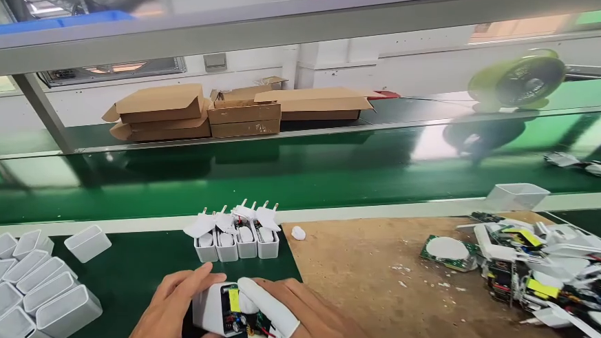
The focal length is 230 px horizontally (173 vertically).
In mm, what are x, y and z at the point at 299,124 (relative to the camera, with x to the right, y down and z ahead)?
(-2, -236, 971)

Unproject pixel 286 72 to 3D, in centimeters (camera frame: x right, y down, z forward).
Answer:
(-8.4, -109.2, 194.6)

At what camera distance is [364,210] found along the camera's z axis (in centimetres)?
54.9

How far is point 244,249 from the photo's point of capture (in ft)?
1.252

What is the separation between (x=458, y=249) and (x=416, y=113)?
0.939 metres

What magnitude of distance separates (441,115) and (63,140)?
150.3cm

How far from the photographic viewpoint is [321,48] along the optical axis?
1.683m

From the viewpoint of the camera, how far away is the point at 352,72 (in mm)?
1949

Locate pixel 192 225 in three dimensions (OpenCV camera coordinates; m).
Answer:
(-0.160, 0.121, 0.345)

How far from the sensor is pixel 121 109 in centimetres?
55.8

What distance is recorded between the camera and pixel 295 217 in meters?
0.498

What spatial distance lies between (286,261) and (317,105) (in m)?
0.738

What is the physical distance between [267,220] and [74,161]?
899 millimetres

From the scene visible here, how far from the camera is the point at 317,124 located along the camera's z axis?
994 mm

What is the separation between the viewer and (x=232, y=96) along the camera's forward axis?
5.234ft

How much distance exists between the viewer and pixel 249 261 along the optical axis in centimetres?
41.4
